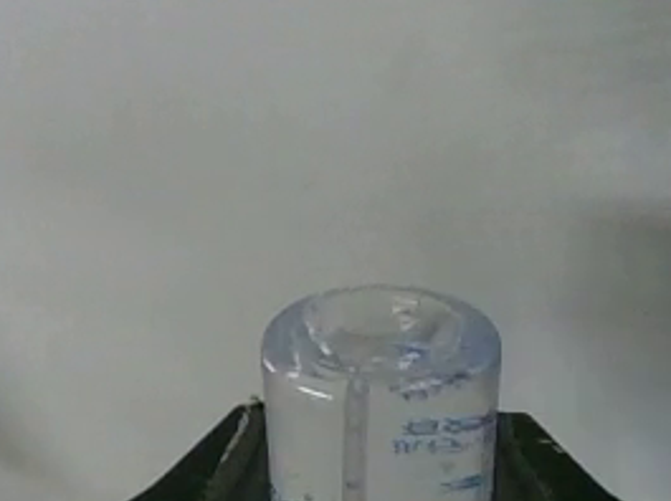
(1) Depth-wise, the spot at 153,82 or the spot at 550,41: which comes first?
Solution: The spot at 550,41
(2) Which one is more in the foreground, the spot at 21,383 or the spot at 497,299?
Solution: The spot at 497,299
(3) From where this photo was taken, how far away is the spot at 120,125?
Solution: About 247 millimeters
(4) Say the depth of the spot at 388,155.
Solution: About 193 millimeters
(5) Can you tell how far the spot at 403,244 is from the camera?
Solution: About 204 millimeters
